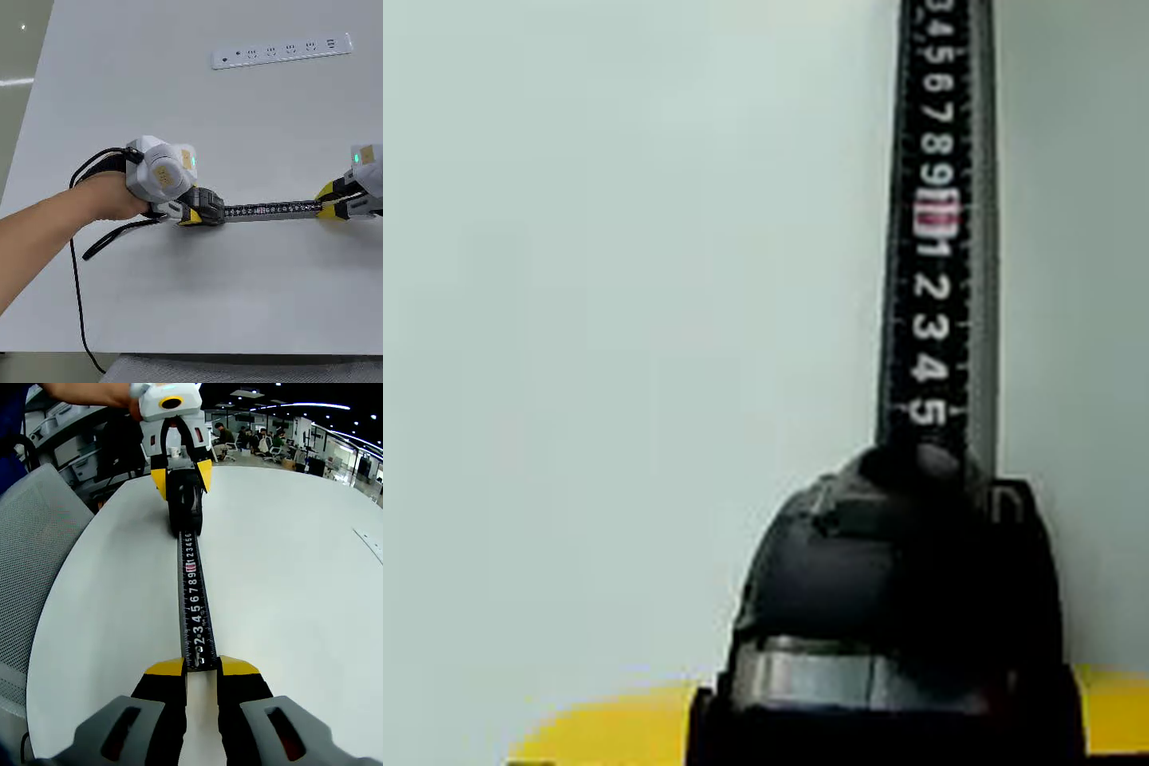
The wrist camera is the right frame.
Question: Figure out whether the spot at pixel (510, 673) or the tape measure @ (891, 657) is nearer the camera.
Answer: tape measure @ (891, 657)

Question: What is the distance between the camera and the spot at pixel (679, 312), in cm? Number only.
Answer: 20.8

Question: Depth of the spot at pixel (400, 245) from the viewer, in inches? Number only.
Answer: 9.3

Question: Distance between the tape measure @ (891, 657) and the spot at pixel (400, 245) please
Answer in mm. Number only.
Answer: 203

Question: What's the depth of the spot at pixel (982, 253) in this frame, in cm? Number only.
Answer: 19.2

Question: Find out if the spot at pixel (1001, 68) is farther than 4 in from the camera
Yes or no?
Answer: yes

